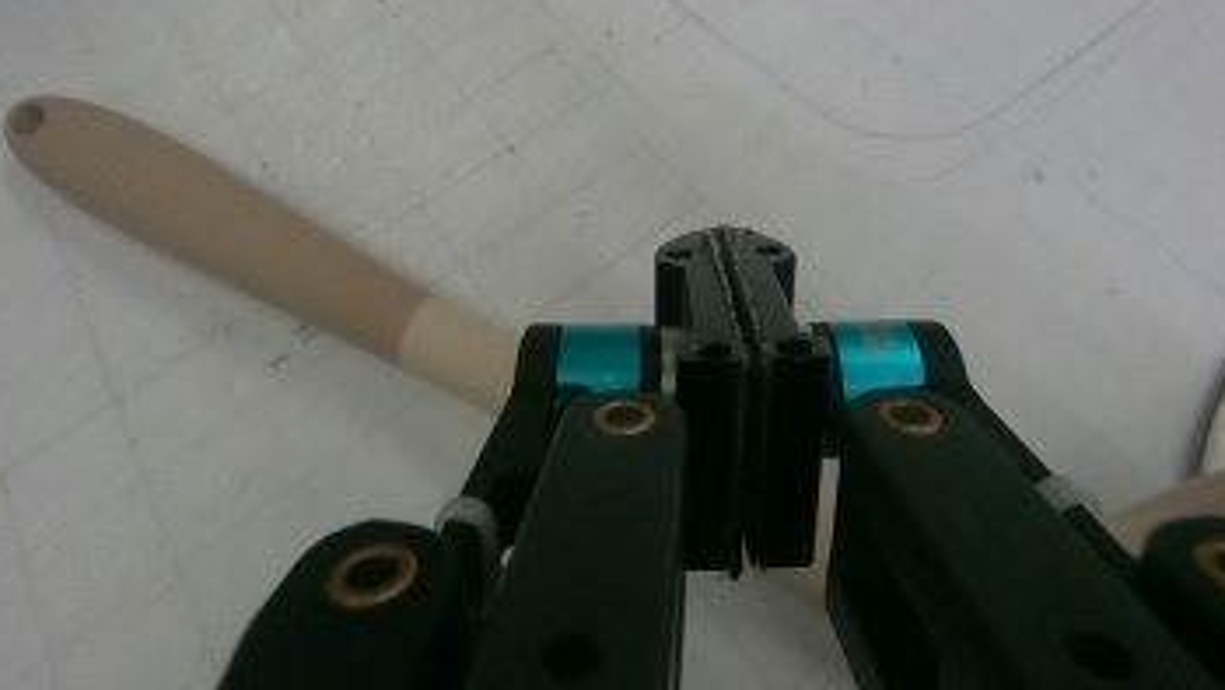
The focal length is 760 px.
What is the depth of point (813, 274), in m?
0.147
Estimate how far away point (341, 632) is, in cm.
4.7
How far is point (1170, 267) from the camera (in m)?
0.140
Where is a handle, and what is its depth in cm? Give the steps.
Pixel: (215, 225)
Endpoints: (239, 288), (285, 205)
Apparent size = sqrt((285 - 239)^2 + (288 - 205)^2) = 95 px
True size: about 1.9 cm
Distance = focal length * true size / apparent size = 760 * 1.9 / 95 = 15.2 cm
